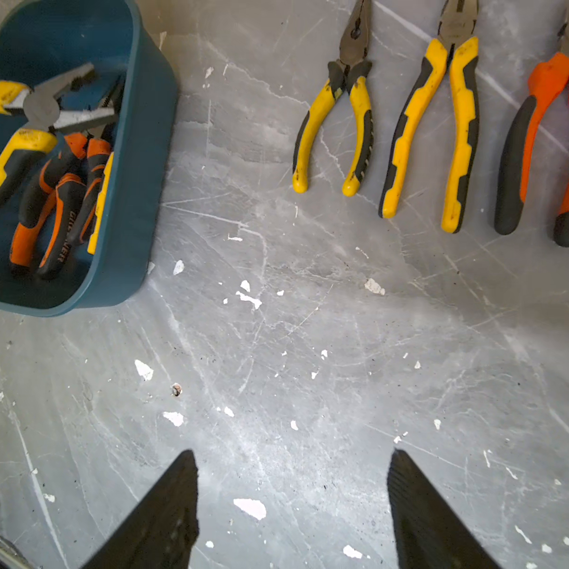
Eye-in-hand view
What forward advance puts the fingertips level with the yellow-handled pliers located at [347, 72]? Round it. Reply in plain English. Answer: The remaining forward travel before the fingers are even with the yellow-handled pliers located at [347, 72] is 0.23 meters.
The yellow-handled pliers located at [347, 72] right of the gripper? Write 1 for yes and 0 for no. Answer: 1
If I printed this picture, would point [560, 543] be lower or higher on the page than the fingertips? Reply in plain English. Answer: In the picture, point [560, 543] appears lower than the fingertips.
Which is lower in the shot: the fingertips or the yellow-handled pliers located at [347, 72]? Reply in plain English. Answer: The fingertips are lower in the shot.
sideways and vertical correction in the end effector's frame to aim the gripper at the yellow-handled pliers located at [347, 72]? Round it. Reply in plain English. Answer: The sideways and vertical offset from the gripper's axis to the yellow-handled pliers located at [347, 72] is 0.05 meters right and 0.12 meters up.
